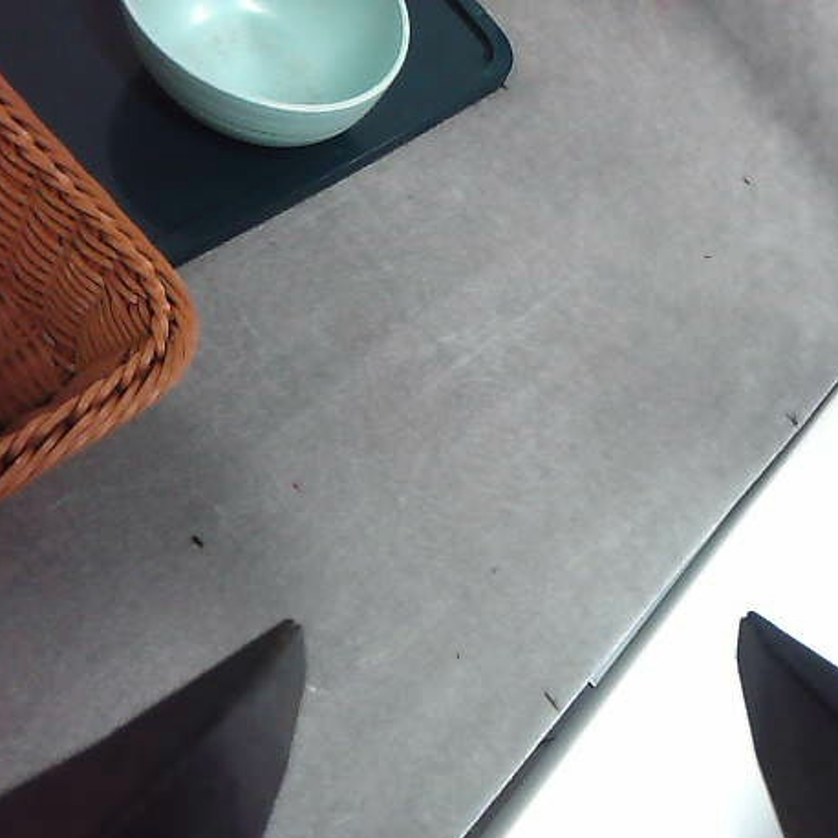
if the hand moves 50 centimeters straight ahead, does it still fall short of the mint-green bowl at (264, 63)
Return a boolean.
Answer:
False
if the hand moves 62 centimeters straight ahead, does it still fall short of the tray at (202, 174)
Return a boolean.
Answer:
False
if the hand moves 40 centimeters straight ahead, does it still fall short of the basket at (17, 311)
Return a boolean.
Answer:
False
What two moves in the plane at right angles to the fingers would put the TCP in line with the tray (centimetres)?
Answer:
To aim the arm at the tray, jog it 14.4 centimeters left and 5.2 centimeters up.
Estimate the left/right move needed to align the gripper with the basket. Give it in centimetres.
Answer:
Lining my fingers up with the basket takes a sideways move of 18.9 centimeters left.
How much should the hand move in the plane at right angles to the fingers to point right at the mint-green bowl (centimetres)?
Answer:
Pointing the fingers straight at the mint-green bowl calls for a shift of 12.7 centimeters left and 10.1 centimeters up.
